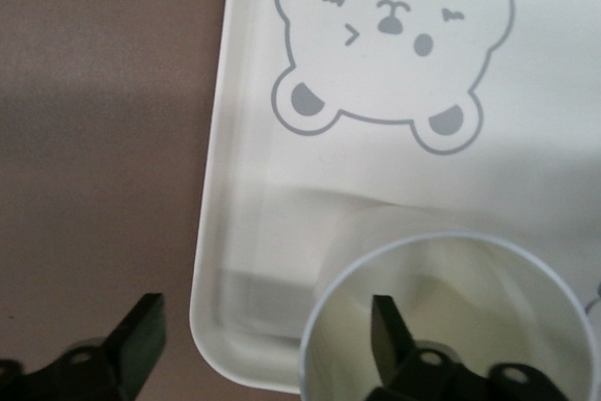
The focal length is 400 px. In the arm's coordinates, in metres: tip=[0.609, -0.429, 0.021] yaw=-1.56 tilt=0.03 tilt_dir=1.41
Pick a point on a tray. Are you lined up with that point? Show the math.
Tray: pixel (427, 60)
Where the gripper would land: (272, 297)
Error right in the image: about 0.070 m
Error up in the image: about 0.107 m
Image right, in the arm's axes = (cos(yaw), sin(yaw)) = (cos(-1.56), sin(-1.56)) = (0.011, -1.000)
Image up, in the arm's axes = (-sin(yaw), cos(yaw)) = (1.000, 0.011)
Move = error right * image right + error up * image up = 0.070 * (0.011, -1.000) + 0.107 * (1.000, 0.011) = (0.108, -0.069) m
Goal = tip + move = (0.609, -0.429) + (0.108, -0.069) = (0.717, -0.498) m
Distance to move = sqrt(0.108^2 + (-0.069)^2) = 0.128 m
Lined up (within 0.02 m)? 0.128 >= 0.02, so no
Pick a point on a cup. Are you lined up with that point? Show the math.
Cup: pixel (470, 293)
Where the gripper would land: (272, 297)
Error right in the image: about 0.084 m
Error up in the image: about 0.010 m
Image right, in the arm's axes = (cos(yaw), sin(yaw)) = (cos(-1.56), sin(-1.56)) = (0.011, -1.000)
Image up, in the arm's axes = (-sin(yaw), cos(yaw)) = (1.000, 0.011)
Move = error right * image right + error up * image up = 0.084 * (0.011, -1.000) + 0.010 * (1.000, 0.011) = (0.011, -0.084) m
Goal = tip + move = (0.609, -0.429) + (0.011, -0.084) = (0.620, -0.513) m
Distance to move = sqrt(0.011^2 + (-0.084)^2) = 0.085 m
Lined up (within 0.02 m)? 0.085 >= 0.02, so no
